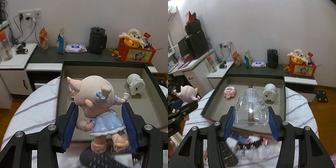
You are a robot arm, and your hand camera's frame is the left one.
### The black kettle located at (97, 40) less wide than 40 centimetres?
yes

